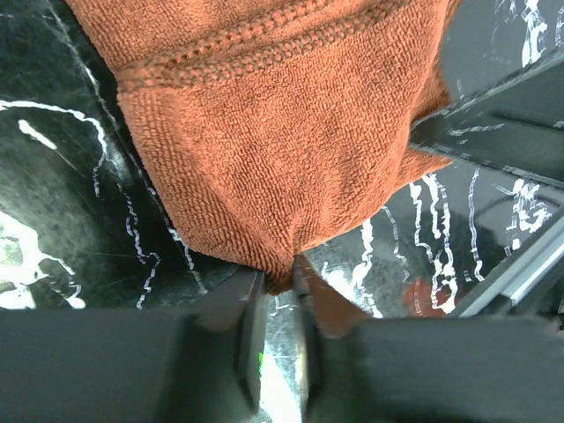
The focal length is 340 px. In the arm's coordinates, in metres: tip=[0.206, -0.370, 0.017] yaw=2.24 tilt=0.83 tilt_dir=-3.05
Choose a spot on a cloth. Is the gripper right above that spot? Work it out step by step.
Cloth: pixel (273, 150)
Where the gripper would land: (270, 254)
Offset right in the image: about -0.009 m
Offset up in the image: about 0.047 m
Image right, in the arm's axes = (cos(yaw), sin(yaw)) = (cos(2.24), sin(2.24)) = (-0.620, 0.784)
Image up, in the arm's axes = (-sin(yaw), cos(yaw)) = (-0.784, -0.620)
Move = offset right * image right + offset up * image up = -0.009 * (-0.620, 0.784) + 0.047 * (-0.784, -0.620) = (-0.031, -0.036) m
New position = tip + move = (0.206, -0.370) + (-0.031, -0.036) = (0.175, -0.406) m
Length of the move = sqrt((-0.031)^2 + (-0.036)^2) = 0.048 m
Lined up (within 0.02 m)? 0.048 >= 0.02, so no
